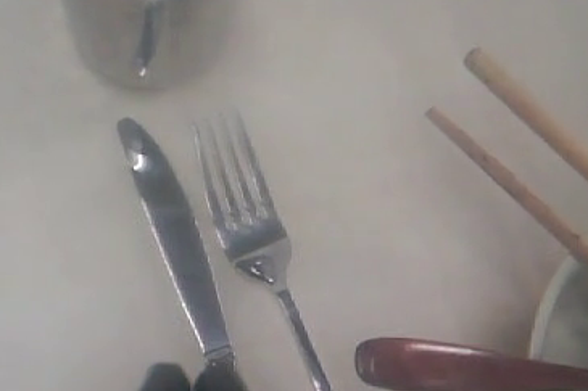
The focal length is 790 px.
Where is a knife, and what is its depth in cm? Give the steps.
Location: (173, 222)
Endpoints: (135, 121), (225, 362)
Size in the image = sqrt((225 - 135)^2 + (362 - 121)^2) = 257 px
Actual size: about 10.6 cm
Distance = focal length * actual size / size in the image = 790 * 10.6 / 257 = 32.6 cm
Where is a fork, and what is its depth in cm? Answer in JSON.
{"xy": [248, 226], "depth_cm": 32.0}
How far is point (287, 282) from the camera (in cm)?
31.8
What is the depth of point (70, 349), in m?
0.304
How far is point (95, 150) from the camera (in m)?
0.326
